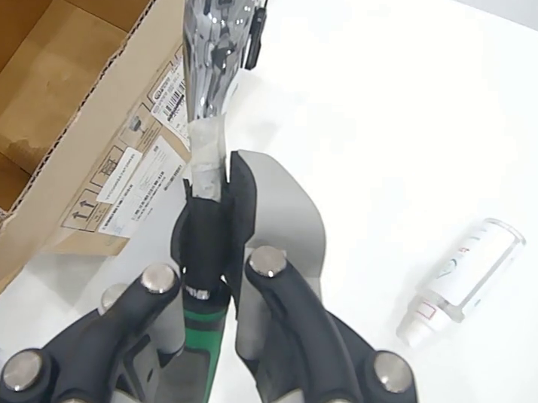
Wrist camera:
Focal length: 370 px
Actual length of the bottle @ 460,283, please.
about 13.8 centimeters

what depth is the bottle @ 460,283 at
about 30.7 centimeters

